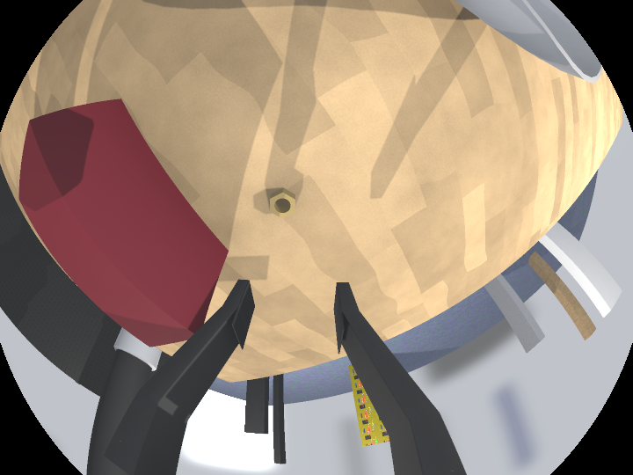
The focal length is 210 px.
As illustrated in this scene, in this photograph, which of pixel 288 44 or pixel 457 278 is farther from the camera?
pixel 457 278

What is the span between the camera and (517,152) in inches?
3.74

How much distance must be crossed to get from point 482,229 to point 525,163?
72mm

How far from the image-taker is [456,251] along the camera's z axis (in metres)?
0.143

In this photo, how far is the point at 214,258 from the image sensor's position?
108 mm

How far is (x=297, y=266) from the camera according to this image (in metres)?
0.137

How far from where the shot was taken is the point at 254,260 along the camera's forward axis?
13.1 centimetres

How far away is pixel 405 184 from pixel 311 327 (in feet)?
0.484

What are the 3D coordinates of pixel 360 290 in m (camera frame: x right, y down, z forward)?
(0.034, 0.042, 0.156)

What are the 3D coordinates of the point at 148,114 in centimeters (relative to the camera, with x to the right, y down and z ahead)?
(-8.9, -6.5, 7.0)

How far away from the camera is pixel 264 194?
0.106m

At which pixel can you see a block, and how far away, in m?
[122, 222], 0.057 m

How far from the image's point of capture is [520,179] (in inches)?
4.25

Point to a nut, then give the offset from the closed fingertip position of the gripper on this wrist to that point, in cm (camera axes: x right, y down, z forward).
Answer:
(281, 209), offset (-0.6, -4.6, 0.0)

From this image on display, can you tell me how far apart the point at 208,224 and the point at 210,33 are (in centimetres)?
10.6

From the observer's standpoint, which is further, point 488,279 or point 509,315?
point 509,315

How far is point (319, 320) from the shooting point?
6.93 inches

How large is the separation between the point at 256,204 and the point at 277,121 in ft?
0.148
